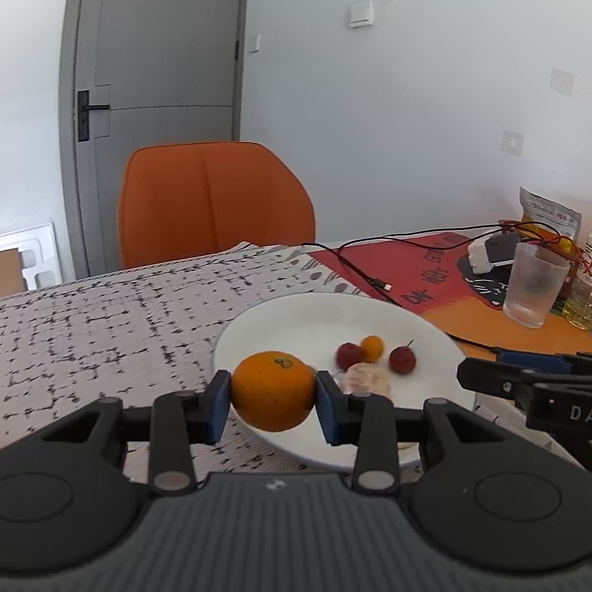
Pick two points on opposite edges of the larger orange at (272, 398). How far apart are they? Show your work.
True span: about 3.4 cm
Edge pixels: (272, 351), (272, 431)
Span in pixels = 431 - 351 = 80 px
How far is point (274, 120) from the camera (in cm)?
136.7
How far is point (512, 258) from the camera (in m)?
0.51
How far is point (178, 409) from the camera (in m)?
0.09
